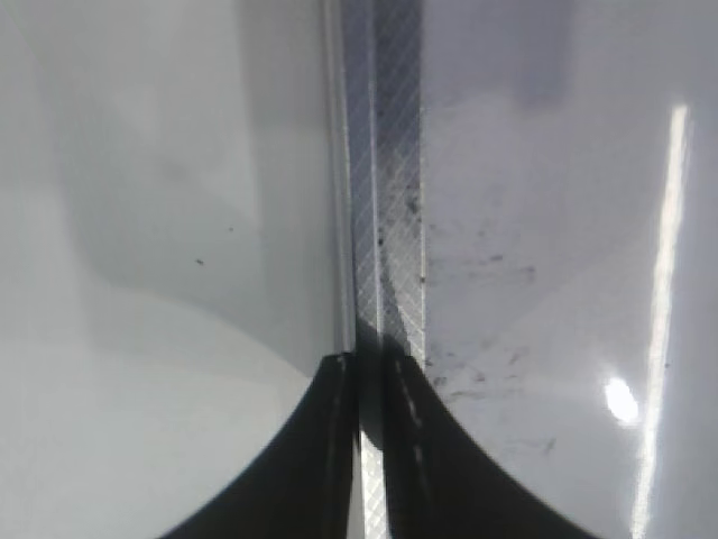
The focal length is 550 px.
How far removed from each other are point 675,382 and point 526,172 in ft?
0.234

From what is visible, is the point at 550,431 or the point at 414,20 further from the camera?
the point at 550,431

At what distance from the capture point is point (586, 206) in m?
0.122

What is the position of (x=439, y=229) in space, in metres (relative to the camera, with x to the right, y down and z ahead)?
(0.017, -0.004, 0.116)

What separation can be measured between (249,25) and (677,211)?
0.332ft

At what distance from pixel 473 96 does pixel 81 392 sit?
0.337 ft

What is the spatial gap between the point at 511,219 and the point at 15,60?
0.099m

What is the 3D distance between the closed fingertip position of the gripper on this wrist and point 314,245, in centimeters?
3.9

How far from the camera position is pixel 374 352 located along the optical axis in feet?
0.395

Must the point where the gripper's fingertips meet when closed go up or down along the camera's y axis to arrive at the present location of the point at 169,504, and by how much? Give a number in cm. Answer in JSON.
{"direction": "down", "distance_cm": 2.5}

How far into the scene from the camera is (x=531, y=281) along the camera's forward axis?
0.124 meters

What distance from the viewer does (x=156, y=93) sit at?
105 mm

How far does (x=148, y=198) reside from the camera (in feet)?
0.361

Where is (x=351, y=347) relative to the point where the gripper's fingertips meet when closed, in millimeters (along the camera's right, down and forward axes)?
(-4, -14, 2)

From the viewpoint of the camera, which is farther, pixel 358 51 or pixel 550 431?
pixel 550 431

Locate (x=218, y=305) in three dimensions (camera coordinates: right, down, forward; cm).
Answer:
(-3.1, 1.2, 12.0)

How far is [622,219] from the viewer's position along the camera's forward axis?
0.408ft

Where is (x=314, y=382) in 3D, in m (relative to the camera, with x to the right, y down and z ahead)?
(-0.008, 0.025, 0.103)

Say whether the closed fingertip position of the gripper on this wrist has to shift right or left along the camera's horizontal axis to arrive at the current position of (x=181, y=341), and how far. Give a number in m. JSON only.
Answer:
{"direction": "left", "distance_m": 0.041}

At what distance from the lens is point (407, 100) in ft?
0.354

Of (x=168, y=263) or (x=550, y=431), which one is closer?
(x=168, y=263)

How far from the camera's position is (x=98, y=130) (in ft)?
0.343

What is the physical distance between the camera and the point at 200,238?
11.5 cm

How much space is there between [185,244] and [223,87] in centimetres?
3.3

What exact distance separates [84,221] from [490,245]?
8.3cm
